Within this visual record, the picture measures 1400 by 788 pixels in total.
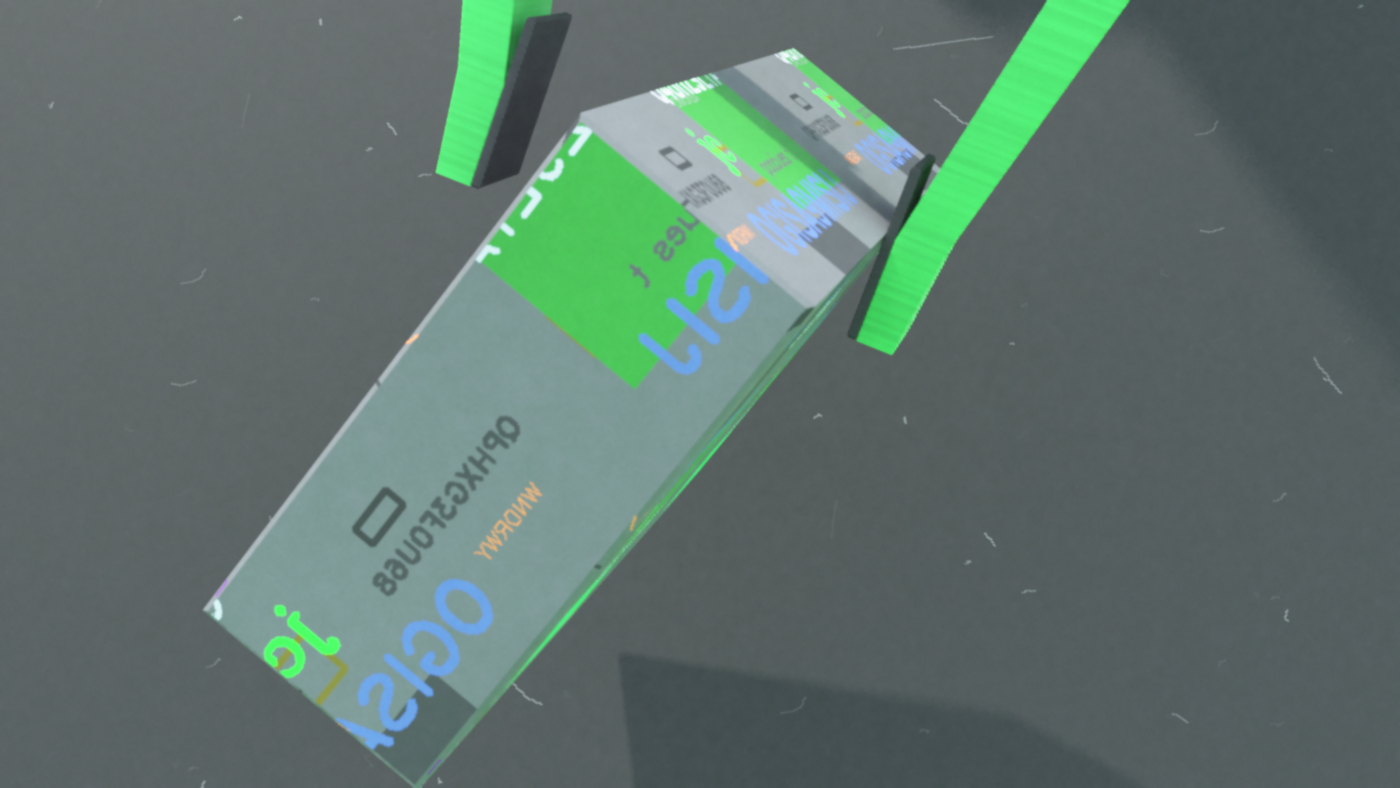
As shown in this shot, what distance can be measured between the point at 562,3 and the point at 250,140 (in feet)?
0.26

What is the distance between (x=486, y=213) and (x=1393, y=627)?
223mm

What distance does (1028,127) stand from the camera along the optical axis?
1.165 ft

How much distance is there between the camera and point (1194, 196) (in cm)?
53.2

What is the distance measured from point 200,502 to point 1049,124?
213 mm

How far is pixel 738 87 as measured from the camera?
382mm

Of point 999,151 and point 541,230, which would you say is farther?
point 999,151

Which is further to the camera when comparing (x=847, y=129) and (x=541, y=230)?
(x=847, y=129)

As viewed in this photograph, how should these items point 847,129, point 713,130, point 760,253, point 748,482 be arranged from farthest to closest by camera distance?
1. point 748,482
2. point 847,129
3. point 713,130
4. point 760,253

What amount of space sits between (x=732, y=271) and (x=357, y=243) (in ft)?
0.82

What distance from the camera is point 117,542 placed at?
0.51m

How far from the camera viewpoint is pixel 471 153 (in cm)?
37.5

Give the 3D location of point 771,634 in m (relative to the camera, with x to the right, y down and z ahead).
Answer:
(0.016, 0.052, 0.500)

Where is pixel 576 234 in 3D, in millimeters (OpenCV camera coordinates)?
(-16, -21, 296)

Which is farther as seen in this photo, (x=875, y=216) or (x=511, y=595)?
(x=875, y=216)

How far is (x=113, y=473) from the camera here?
0.51 meters

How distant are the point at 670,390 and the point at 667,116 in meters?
0.05

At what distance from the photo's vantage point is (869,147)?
0.42 meters

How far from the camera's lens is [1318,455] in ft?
1.69

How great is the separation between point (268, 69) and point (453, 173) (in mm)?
180

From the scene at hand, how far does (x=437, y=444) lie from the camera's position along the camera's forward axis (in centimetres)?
30.6

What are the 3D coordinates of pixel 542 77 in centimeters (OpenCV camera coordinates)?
(-2.7, -5.3, 38.7)

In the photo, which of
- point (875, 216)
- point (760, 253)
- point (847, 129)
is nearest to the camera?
point (760, 253)
